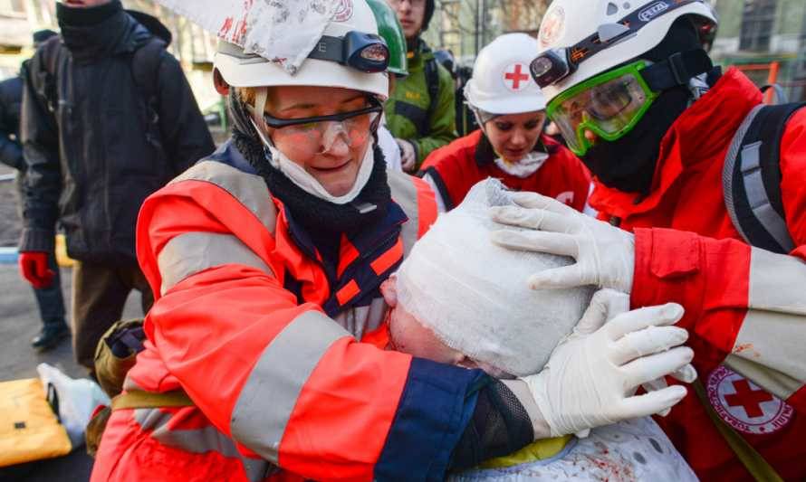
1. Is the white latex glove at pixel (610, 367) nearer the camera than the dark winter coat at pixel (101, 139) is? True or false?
True
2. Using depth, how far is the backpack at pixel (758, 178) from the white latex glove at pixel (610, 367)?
403 millimetres
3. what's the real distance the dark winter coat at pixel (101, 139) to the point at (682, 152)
1379 millimetres
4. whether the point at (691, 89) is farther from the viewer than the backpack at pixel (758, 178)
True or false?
True
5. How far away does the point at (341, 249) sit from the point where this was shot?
1037 millimetres
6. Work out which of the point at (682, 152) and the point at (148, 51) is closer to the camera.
The point at (682, 152)
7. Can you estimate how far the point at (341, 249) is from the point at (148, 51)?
1060 millimetres
